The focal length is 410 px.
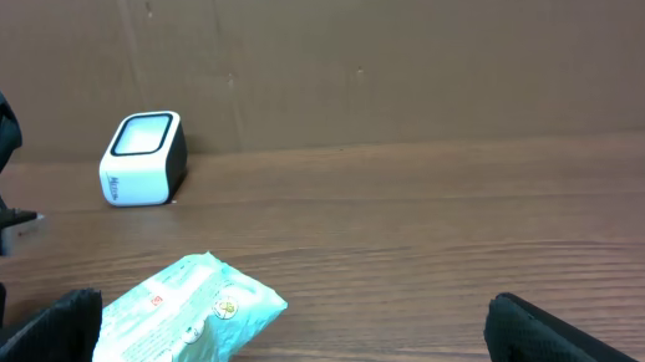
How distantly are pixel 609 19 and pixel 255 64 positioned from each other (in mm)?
475

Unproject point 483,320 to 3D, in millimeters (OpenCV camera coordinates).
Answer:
(123, 107, 322)

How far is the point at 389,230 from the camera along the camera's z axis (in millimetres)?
433

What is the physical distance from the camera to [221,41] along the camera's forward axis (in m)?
0.57

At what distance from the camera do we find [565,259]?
37.8 cm

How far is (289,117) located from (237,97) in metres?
0.09

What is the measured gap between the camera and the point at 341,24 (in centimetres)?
55.4

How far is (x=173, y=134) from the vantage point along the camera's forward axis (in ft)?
1.73

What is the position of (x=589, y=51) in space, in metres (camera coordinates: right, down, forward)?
(0.360, -0.175, 0.559)

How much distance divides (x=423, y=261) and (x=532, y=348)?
0.31m

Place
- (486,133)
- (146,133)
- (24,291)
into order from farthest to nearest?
(486,133) > (146,133) > (24,291)

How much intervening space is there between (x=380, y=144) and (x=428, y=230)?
0.23m

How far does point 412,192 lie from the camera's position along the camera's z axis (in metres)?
0.50

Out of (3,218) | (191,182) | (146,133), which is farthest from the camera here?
(191,182)

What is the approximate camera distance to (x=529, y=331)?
8.2 cm

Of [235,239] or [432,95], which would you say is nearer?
[235,239]

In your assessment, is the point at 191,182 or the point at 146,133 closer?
the point at 146,133

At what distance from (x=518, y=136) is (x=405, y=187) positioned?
23.2cm

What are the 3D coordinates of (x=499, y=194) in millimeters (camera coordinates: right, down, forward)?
(204, 15, 481)

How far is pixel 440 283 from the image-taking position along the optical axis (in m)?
0.36

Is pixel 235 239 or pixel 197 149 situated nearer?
pixel 235 239

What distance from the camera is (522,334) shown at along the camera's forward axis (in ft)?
0.28

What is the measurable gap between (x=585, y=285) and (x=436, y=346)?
14.4cm
